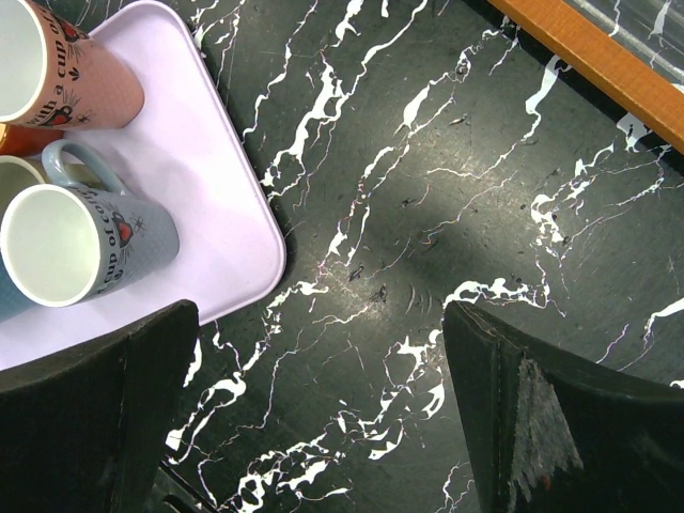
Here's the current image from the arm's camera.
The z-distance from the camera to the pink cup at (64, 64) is 8.9 in.
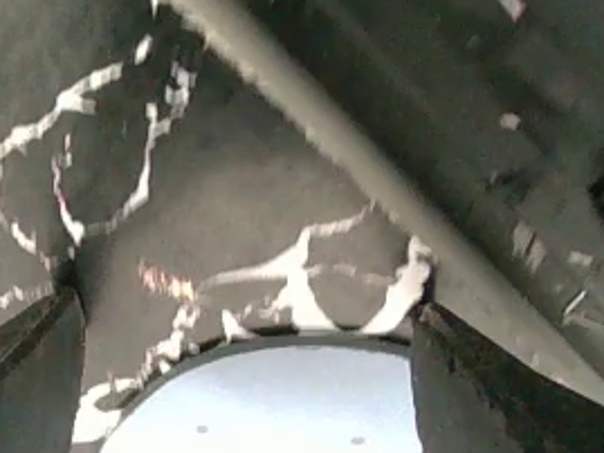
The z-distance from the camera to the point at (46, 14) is 4.5 in.
